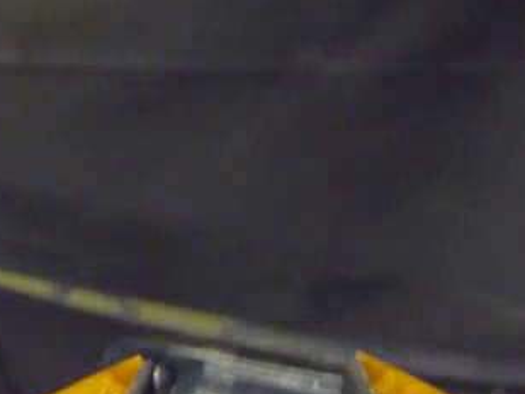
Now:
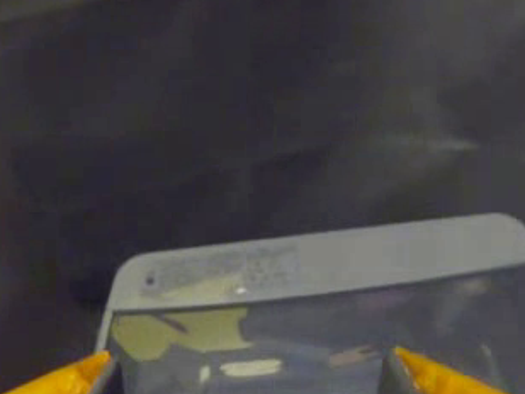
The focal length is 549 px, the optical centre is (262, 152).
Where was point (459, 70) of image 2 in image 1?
out of view
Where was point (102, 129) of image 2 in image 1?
[147, 209]
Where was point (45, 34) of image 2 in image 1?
[104, 94]
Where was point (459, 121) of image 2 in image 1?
out of view
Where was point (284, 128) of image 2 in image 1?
[351, 258]
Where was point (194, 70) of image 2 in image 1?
[265, 174]
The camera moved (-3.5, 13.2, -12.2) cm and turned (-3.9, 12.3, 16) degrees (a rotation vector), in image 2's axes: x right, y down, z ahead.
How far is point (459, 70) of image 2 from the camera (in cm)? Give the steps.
Same point in image 1: out of view, so can't triangulate
Depth by eye ≈ 77.0 cm
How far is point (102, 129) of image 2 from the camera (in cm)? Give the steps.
Same point in image 1: (147, 209)
Lens distortion: too large to triangulate
Depth by eye ≈ 76.2 cm
